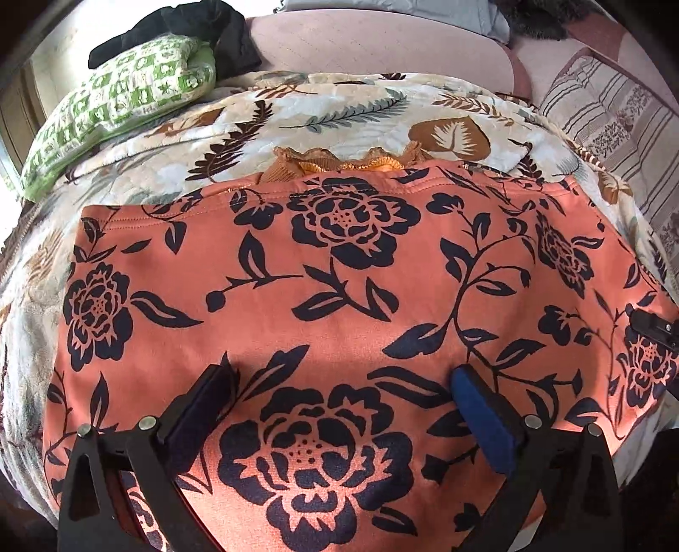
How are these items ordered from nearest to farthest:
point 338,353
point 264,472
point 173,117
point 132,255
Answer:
point 264,472 → point 338,353 → point 132,255 → point 173,117

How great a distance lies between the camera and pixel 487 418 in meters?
0.070

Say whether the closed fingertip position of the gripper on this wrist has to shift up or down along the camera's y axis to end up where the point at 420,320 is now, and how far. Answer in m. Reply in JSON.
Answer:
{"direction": "up", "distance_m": 0.022}

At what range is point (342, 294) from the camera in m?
0.122

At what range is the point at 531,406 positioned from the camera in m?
0.083

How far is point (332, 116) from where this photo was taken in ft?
0.954

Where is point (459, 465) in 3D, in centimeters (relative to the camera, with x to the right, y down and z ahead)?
(4.8, 6.9, 7.8)

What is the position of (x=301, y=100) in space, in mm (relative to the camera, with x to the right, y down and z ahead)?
(-56, -288, 314)

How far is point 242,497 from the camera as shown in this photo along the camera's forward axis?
0.071m

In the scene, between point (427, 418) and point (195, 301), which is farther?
point (195, 301)

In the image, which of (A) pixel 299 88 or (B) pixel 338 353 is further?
(A) pixel 299 88

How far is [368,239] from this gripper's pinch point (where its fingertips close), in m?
0.066

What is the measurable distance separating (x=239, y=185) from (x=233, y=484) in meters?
0.199

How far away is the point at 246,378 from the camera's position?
0.100 meters

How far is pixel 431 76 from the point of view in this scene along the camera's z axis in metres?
0.383

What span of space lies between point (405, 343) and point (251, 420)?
72mm

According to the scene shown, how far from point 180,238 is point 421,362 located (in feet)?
0.505

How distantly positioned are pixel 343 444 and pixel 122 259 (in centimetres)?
17.4

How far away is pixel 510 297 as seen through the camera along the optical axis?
4.63 inches

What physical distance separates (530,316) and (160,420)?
0.171 metres

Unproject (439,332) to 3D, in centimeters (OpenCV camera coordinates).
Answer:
(4.6, 1.8, 11.1)

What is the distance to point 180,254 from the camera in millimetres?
134

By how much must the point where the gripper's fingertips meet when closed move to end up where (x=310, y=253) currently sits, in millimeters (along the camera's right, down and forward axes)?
(-14, -54, 3)

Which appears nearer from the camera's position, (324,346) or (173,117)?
(324,346)

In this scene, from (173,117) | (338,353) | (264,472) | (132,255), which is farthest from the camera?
(173,117)

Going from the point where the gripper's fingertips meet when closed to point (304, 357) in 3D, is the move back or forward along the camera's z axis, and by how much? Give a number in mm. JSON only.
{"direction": "back", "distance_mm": 25}

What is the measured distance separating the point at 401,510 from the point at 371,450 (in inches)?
1.14
